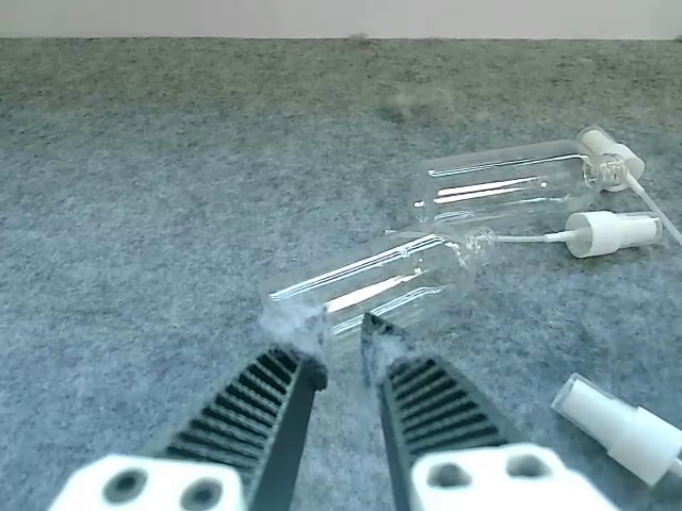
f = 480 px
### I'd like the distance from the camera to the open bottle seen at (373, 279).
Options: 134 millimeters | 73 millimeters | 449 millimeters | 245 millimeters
245 millimeters

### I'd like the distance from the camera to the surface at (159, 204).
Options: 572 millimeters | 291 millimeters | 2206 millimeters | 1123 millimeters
291 millimeters

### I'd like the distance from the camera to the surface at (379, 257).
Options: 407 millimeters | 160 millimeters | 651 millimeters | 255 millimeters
255 millimeters

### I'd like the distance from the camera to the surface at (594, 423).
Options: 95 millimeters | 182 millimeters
182 millimeters

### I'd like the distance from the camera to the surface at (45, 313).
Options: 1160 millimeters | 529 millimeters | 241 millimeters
241 millimeters

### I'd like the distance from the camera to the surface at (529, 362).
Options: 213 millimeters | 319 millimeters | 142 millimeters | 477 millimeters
213 millimeters

